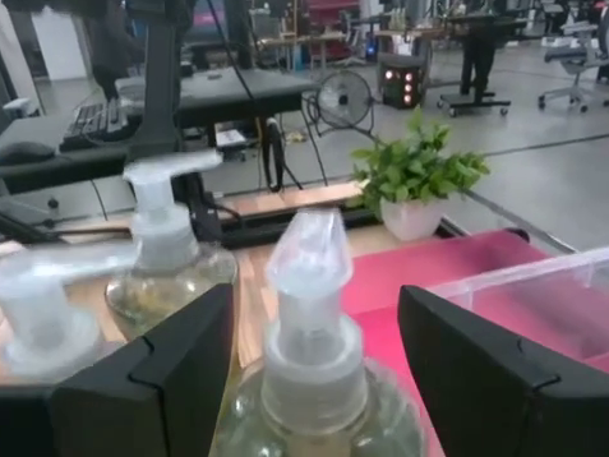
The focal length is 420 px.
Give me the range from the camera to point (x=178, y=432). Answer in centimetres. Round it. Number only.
6
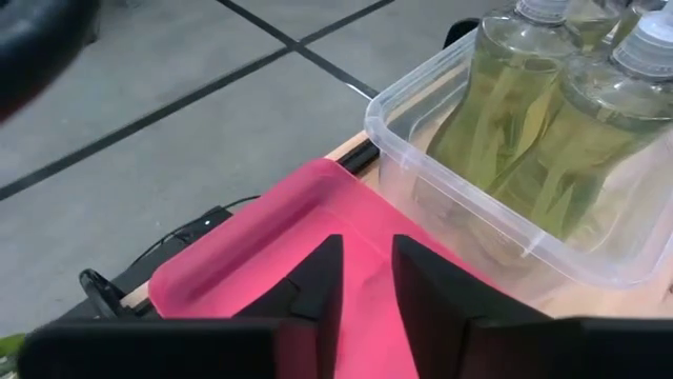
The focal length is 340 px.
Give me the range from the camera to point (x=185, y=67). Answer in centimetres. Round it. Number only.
197
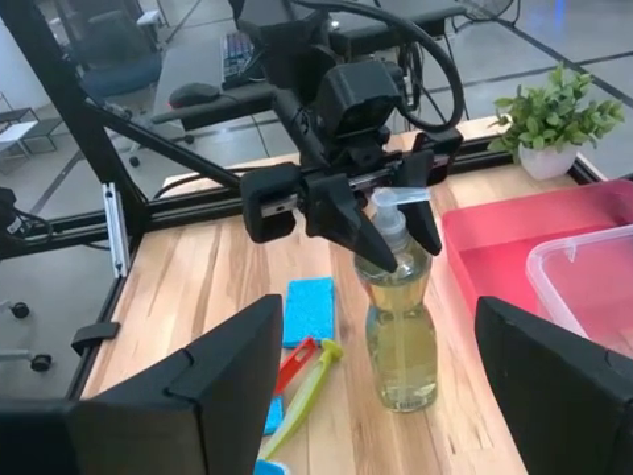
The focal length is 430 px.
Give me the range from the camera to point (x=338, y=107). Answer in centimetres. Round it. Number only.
29
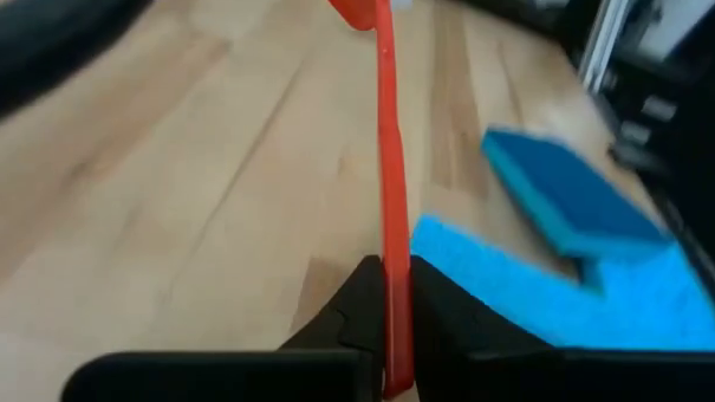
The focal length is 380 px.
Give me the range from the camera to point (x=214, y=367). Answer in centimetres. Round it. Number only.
3
